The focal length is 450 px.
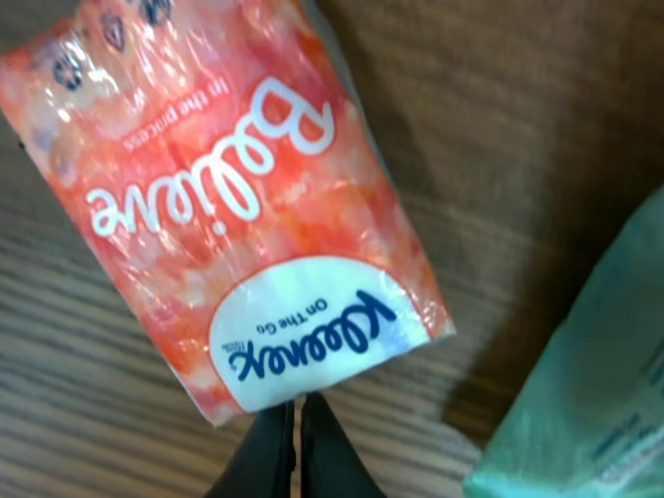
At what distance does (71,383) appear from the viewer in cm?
11.4

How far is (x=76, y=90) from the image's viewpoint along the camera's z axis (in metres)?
0.068

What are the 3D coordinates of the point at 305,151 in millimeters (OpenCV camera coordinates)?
(-4, -15, 69)

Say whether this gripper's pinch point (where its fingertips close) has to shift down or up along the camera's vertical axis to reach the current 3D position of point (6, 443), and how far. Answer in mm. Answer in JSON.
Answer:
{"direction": "down", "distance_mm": 21}

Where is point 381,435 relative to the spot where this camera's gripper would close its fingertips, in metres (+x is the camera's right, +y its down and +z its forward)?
(0.020, 0.013, 0.022)

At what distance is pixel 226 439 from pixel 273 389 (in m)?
0.050

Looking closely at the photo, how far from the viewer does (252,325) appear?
0.076 meters

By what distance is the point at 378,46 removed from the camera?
0.289ft

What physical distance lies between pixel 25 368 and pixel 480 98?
12.9cm

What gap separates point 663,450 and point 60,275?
133mm

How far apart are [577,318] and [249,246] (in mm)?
73

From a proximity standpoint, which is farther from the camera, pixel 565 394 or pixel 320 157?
pixel 565 394

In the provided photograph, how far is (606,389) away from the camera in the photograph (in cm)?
8.9

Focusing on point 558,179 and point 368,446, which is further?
point 368,446

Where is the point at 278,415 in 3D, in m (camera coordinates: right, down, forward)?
(-0.010, 0.029, 0.079)

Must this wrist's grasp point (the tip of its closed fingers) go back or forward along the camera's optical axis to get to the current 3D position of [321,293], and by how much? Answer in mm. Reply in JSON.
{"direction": "back", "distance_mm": 21}

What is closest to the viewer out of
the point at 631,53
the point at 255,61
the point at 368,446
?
the point at 255,61

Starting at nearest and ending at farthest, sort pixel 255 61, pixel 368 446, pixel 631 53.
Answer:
1. pixel 255 61
2. pixel 631 53
3. pixel 368 446

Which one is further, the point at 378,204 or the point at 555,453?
the point at 555,453

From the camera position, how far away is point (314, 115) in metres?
0.069

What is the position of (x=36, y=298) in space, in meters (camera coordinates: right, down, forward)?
(-0.074, 0.012, 0.106)

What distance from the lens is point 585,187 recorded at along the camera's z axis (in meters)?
0.096

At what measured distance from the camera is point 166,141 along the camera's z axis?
0.225ft

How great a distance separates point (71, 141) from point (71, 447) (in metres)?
0.094

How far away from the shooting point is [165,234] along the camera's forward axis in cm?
7.3

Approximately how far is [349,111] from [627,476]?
0.087 meters

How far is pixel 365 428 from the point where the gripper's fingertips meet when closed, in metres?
0.029
